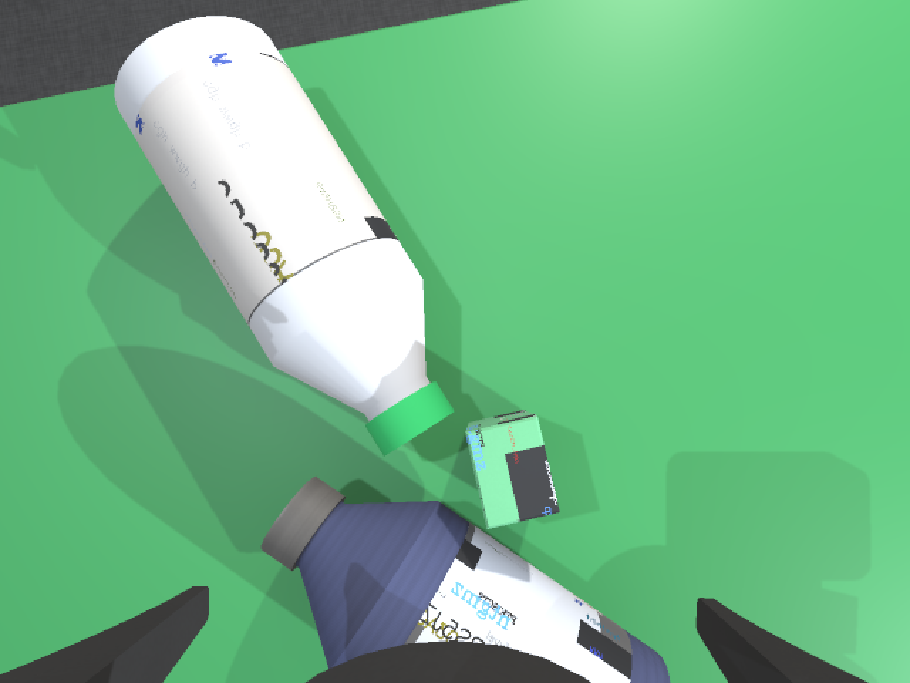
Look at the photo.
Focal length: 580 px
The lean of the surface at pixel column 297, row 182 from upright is 65°.
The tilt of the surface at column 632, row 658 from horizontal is 66°.
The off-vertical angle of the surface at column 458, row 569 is 44°.
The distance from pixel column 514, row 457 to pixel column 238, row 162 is 13 cm.
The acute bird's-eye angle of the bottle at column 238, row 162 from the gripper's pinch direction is 56°.
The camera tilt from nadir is 6°.
